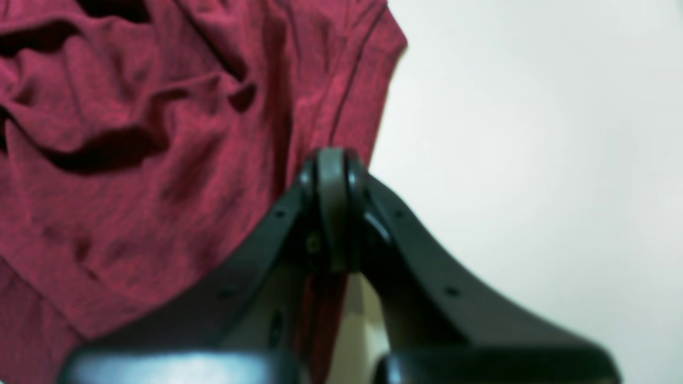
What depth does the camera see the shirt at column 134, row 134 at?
13.7 centimetres
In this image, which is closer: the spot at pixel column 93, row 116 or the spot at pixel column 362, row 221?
the spot at pixel column 362, row 221
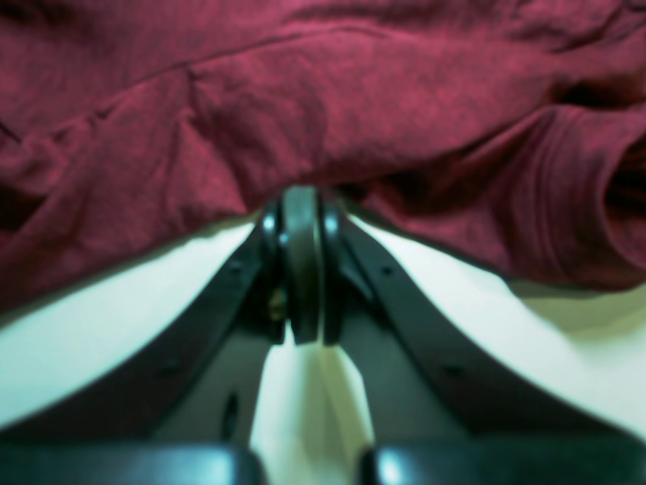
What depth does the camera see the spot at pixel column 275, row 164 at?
15.3 centimetres
